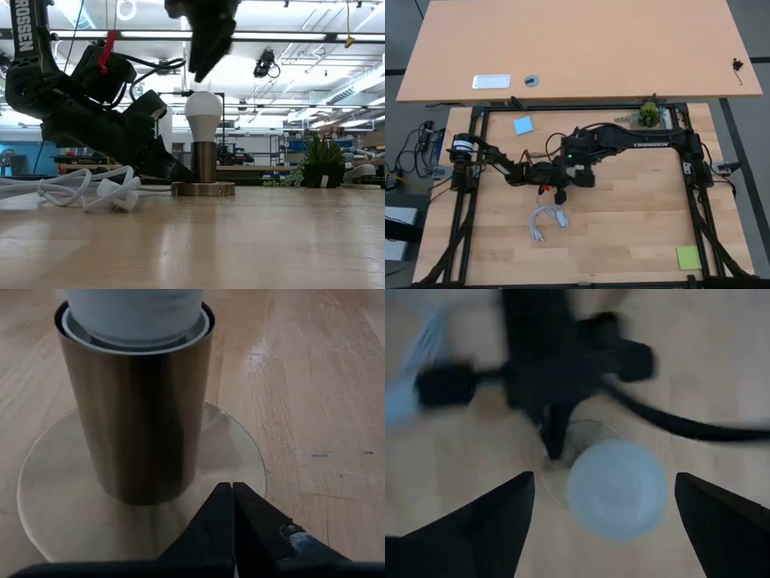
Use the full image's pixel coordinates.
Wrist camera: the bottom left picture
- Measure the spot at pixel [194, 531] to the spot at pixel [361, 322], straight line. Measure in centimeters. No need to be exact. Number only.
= 36
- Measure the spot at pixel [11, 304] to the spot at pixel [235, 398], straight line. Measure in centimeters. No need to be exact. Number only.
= 24
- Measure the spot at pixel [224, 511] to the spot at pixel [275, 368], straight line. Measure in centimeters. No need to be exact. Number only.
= 21
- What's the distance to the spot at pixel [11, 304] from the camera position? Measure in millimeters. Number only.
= 306
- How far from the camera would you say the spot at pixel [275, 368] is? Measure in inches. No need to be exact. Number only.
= 10
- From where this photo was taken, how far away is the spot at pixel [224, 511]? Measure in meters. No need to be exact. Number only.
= 0.08
